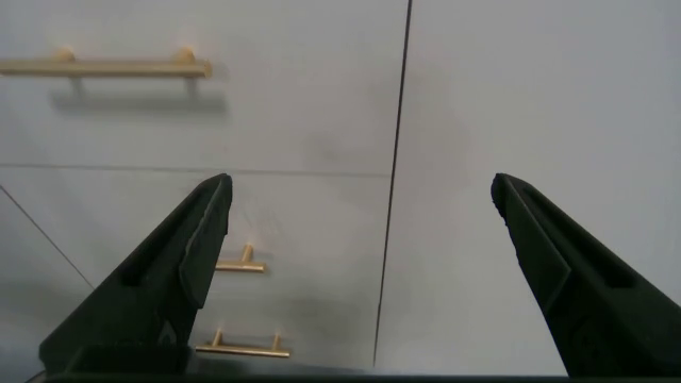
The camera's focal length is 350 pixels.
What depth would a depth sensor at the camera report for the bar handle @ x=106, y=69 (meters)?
0.221
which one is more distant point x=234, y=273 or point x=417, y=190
point x=234, y=273
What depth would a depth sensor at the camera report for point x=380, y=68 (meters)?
0.241
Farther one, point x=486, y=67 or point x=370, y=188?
point x=370, y=188
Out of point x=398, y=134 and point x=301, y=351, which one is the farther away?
point x=301, y=351
